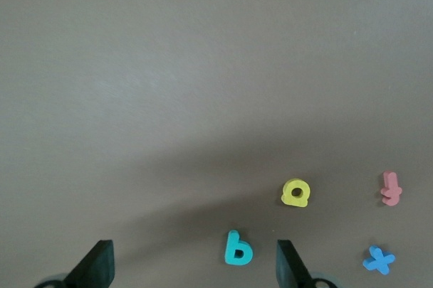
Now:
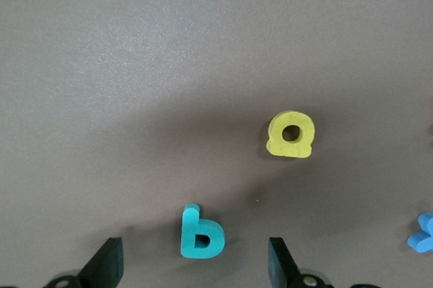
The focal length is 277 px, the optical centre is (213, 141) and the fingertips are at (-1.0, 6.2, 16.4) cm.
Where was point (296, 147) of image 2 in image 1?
[299, 200]
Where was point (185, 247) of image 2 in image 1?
[228, 257]
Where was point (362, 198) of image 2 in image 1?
[336, 234]
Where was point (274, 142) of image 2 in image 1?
[286, 197]
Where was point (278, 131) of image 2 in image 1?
[289, 191]
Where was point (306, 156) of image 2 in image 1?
[304, 206]
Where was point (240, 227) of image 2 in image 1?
[262, 247]
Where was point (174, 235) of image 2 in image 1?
[221, 248]
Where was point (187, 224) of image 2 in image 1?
[230, 242]
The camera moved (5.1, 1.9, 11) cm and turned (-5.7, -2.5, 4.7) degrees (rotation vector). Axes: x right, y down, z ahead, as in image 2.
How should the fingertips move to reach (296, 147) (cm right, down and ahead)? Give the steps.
Match in image 1: (299, 200)
Lens distortion: small, but there's too little parallax to triangulate reliably
Depth ≈ 15.3 cm
Right of the camera = (x − centre x) × depth / focal length = (296 − 213) × 15.3 / 277 = 4.6 cm
Down from the camera = (y − centre y) × depth / focal length = (147 − 141) × 15.3 / 277 = 0.3 cm
Offset = (right, down, depth) − fingertips = (4.6, 0.3, 15.3) − (-1.0, 6.2, 16.4) = (5.6, -5.9, -1.1) cm
If I closed now, would that point be between the fingertips? no
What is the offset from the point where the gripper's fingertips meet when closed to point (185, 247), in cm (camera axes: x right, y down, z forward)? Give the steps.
Match in image 1: (228, 257)
Lens distortion: small
With the camera's turn undone = (228, 257) rotated by (5.7, 2.5, -4.7) degrees = (247, 224)
Parallax in x = 247 − 185 = 62 px
Pixels from centre = 247 − 213 = 34 px
Depth = (focal length × move right − pixels from centre × move ahead) / parallax = (277 × 5.1 − 34 × 11) / 62 = (1412.7 − 374) / 62 = 1038.7 / 62 = 16.8 cm
Right of the camera = (x − centre x) × depth / focal length = (185 − 213) × 16.8 / 277 = -1.7 cm
Down from the camera = (y − centre y) × depth / focal length = (247 − 141) × 16.8 / 277 = 6.4 cm
Offset = (right, down, depth) − fingertips = (-1.7, 6.4, 16.8) − (-1.0, 6.2, 16.4) = (-0.7, 0.2, 0.4) cm
If I closed now, would that point be between the fingertips? yes
